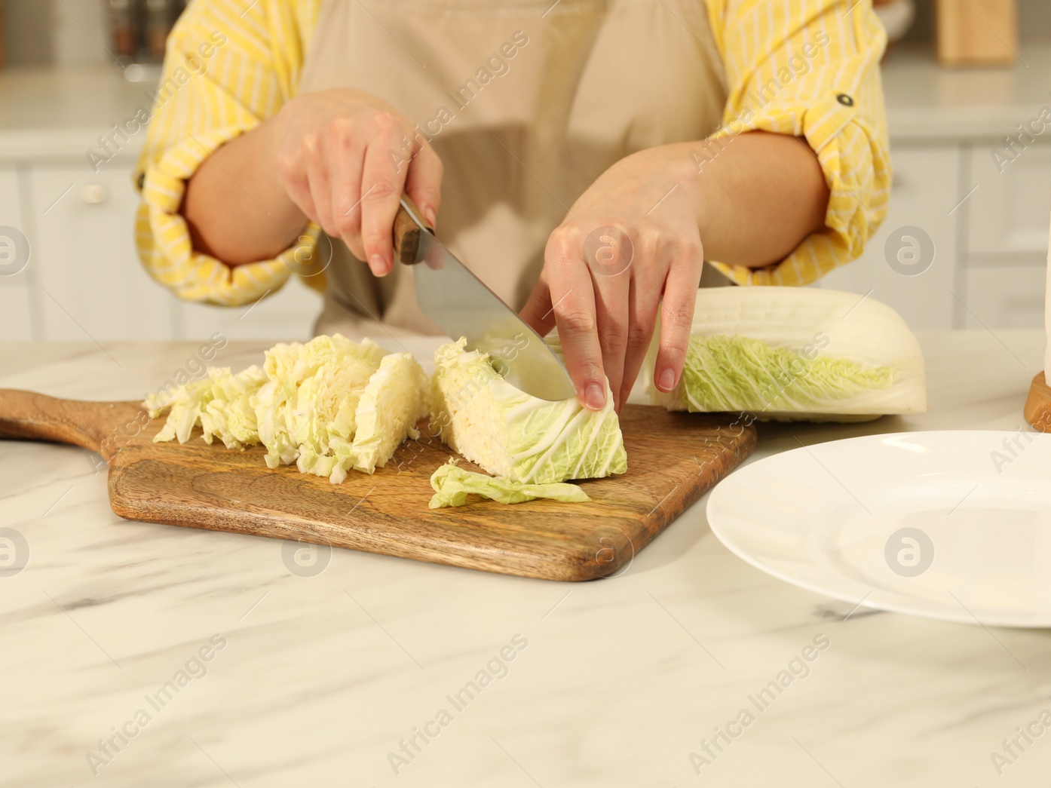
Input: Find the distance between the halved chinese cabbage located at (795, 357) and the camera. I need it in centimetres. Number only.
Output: 97.9
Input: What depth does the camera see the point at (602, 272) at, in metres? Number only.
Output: 0.949
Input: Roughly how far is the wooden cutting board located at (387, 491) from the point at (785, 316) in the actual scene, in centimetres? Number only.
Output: 26.1
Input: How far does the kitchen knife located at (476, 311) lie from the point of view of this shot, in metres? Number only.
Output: 0.932
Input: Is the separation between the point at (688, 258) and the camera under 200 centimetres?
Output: yes
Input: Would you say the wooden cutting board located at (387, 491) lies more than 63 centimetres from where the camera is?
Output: yes
